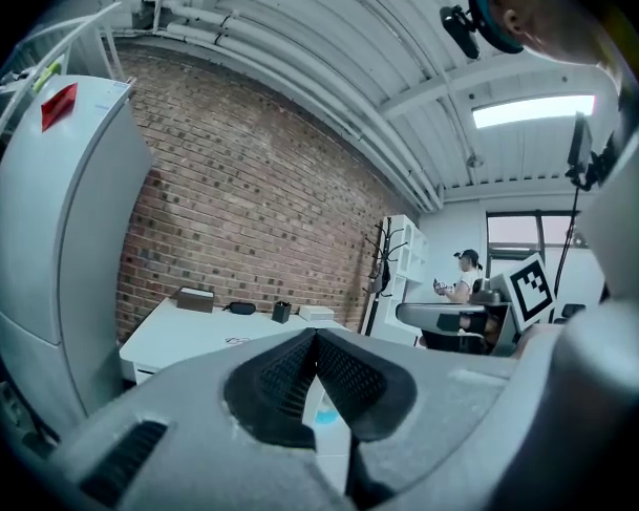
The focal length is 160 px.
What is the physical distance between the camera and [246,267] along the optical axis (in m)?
0.99

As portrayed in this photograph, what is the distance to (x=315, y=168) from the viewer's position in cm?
126.9

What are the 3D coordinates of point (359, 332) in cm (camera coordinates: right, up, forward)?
(47.8, -91.6, 176.6)

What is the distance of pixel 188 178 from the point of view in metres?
0.73

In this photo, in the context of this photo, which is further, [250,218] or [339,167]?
[339,167]

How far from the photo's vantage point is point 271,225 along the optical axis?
1.08 metres

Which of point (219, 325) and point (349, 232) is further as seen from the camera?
point (349, 232)

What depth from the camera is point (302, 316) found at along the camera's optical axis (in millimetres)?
1179

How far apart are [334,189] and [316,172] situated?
0.23 m

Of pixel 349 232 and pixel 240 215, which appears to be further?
pixel 349 232

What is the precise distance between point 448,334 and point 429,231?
9.598 feet

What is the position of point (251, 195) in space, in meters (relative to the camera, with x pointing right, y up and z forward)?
(-0.459, 0.404, 0.976)

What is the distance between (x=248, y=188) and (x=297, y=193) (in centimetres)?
38.3

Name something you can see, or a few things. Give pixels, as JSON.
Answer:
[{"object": "glasses", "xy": [236, 340]}]

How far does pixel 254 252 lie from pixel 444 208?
3060 millimetres

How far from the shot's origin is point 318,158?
4.207 ft

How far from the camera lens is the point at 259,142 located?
966 millimetres

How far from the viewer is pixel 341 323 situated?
61.84 inches
